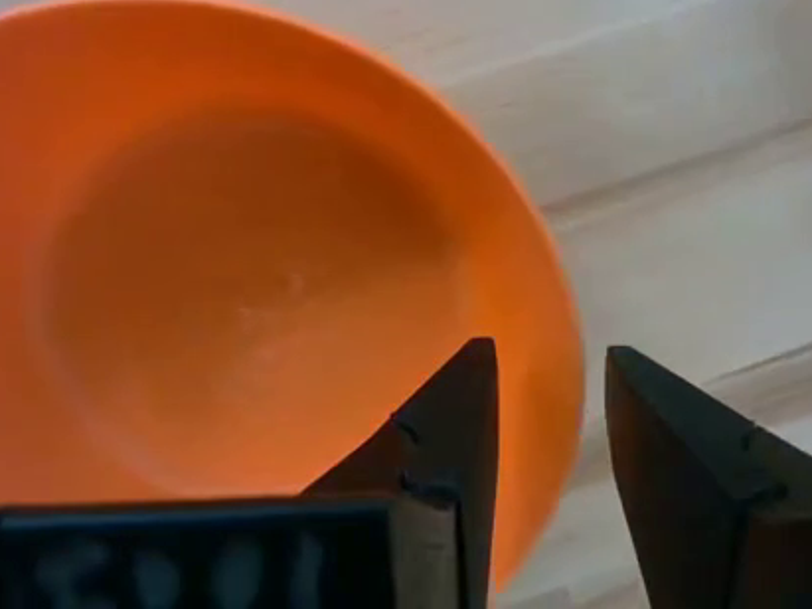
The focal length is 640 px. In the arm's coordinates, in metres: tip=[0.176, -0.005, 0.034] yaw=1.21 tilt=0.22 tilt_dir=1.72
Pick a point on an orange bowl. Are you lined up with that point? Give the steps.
Orange bowl: pixel (202, 273)
Where the gripper would land: (532, 329)
Error right in the picture ~ -0.067 m
Error up in the picture ~ 0.010 m
Picture right, in the arm's axes = (cos(yaw), sin(yaw)) = (cos(1.21), sin(1.21)) = (0.353, 0.936)
Picture up, in the arm's axes = (-sin(yaw), cos(yaw)) = (-0.936, 0.353)
Move = error right * picture right + error up * picture up = -0.067 * (0.353, 0.936) + 0.010 * (-0.936, 0.353) = (-0.033, -0.059) m
Target = tip + move = (0.176, -0.005) + (-0.033, -0.059) = (0.143, -0.064) m
Length of the move = sqrt((-0.033)**2 + (-0.059)**2) = 0.068 m
Lined up (within 0.02 m)? 0.068 >= 0.02, so no
